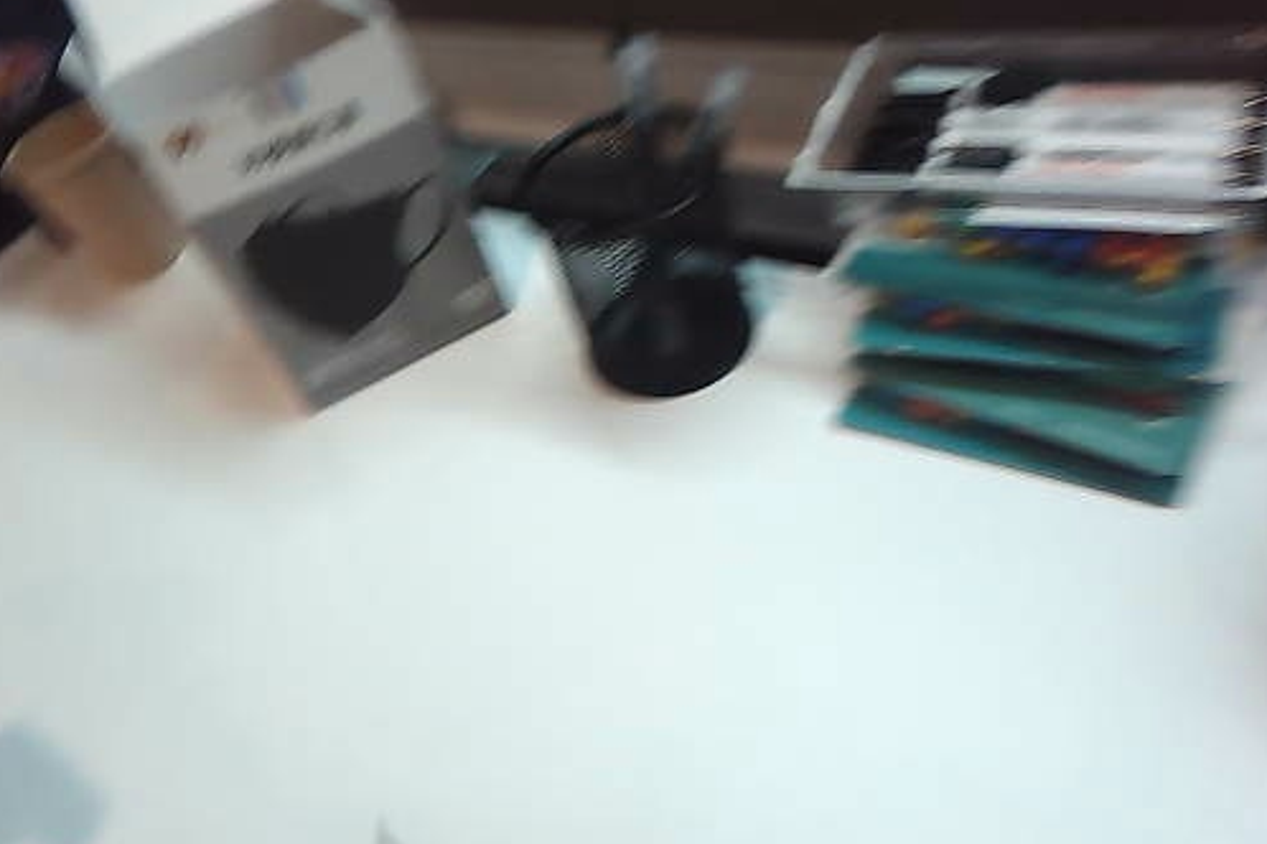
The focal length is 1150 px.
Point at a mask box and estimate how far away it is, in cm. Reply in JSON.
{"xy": [192, 3], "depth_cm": 55.7}
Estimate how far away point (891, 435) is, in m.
0.47
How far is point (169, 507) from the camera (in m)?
0.58
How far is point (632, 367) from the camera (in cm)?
52.7
